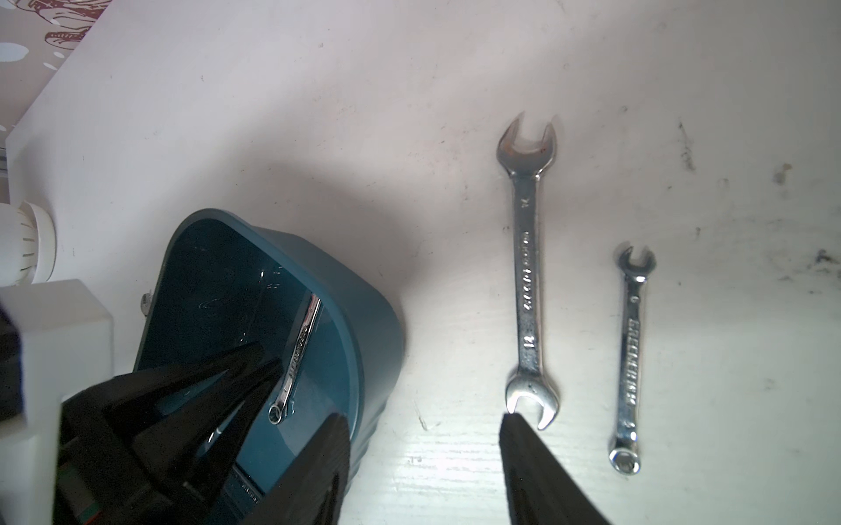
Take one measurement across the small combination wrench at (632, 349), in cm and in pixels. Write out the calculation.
Actual size ≈ 9.4 cm
Endpoints: (627, 475), (636, 262)
Size in the image = sqrt((636 - 627)^2 + (475 - 262)^2) = 213 px
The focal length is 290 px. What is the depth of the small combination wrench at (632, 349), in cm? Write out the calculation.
Distance from the camera = focal length * actual size / size in the image = 290 * 9.4 / 213 = 12.8 cm
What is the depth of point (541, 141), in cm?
15.6
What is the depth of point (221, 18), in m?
0.268
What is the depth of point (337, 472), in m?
0.085
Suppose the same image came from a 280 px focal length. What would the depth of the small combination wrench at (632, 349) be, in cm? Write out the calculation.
Distance from the camera = focal length * actual size / size in the image = 280 * 9.4 / 213 = 12.4 cm
